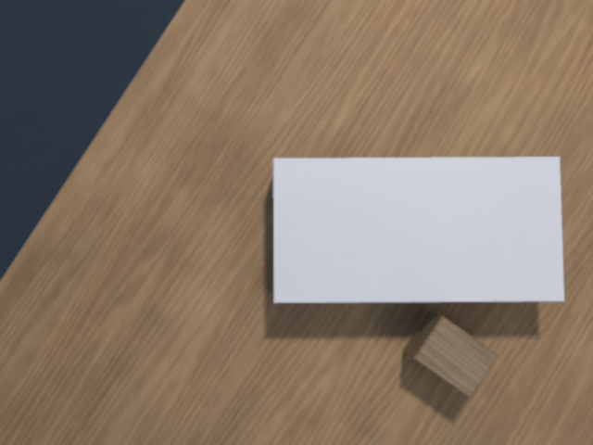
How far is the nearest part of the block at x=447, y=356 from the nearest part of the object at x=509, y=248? Roughly 9 millimetres.
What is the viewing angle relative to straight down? Roughly 3 degrees.
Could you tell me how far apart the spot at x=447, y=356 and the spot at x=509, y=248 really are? Roughly 82 millimetres.
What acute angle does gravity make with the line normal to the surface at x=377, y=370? Roughly 0 degrees.
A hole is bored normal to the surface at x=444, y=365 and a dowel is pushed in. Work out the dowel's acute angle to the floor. Roughly 90 degrees.
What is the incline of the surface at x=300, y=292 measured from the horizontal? Roughly 0 degrees.
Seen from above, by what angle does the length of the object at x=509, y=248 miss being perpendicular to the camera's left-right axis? Roughly 90 degrees.
